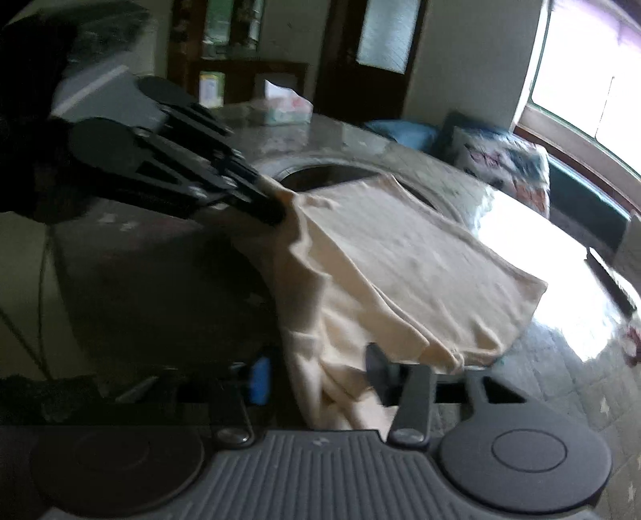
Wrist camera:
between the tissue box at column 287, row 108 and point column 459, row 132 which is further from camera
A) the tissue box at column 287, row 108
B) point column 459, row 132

B

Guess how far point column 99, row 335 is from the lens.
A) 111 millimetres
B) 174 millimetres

B

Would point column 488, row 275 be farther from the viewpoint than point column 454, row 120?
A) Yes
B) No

B

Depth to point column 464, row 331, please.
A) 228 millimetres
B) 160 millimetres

A

